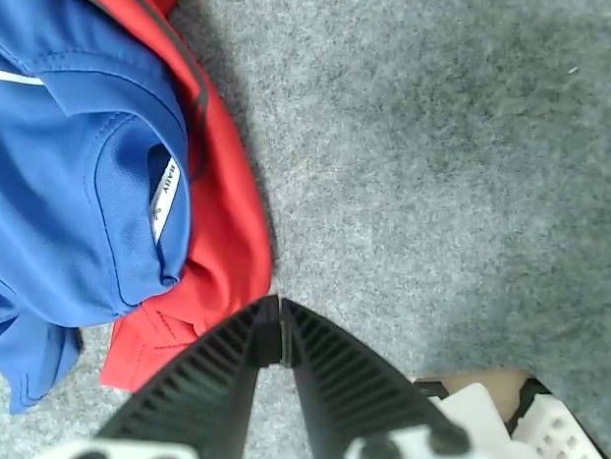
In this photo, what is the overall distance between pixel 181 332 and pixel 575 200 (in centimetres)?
19.4

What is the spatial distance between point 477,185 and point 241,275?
11.7 centimetres

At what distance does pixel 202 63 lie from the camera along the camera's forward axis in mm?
213

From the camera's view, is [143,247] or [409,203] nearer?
[143,247]

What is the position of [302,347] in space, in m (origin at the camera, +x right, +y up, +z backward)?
(-0.001, -0.029, -0.108)

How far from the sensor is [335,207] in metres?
0.217

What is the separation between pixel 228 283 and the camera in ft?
0.631

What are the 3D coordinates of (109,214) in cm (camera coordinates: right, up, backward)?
(-8.1, 0.6, -18.4)

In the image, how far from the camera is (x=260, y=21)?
0.676 ft

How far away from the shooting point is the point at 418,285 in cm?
21.8

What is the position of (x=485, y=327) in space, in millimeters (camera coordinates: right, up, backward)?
(88, -48, -217)

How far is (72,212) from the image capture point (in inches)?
7.26

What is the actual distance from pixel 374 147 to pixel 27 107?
14.7 centimetres

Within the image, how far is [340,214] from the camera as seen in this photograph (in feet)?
0.713

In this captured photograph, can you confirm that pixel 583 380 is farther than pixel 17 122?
Yes

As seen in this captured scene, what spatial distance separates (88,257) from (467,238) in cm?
17.0

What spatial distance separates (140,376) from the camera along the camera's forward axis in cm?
24.5

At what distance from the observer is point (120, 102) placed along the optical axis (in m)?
0.161

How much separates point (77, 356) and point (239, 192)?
0.142 m

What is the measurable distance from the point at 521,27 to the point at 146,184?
17.3cm
